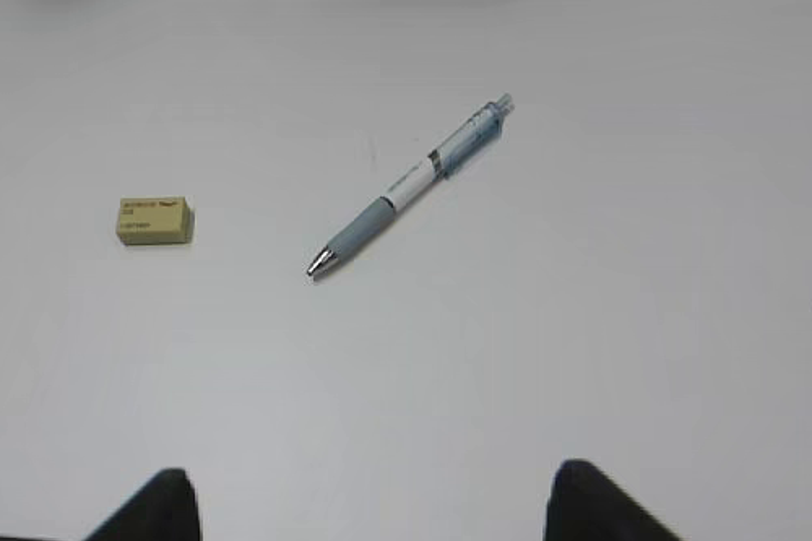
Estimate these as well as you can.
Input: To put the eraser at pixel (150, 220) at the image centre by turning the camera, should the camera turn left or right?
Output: left
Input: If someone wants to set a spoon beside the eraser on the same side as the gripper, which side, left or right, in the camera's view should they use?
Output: right
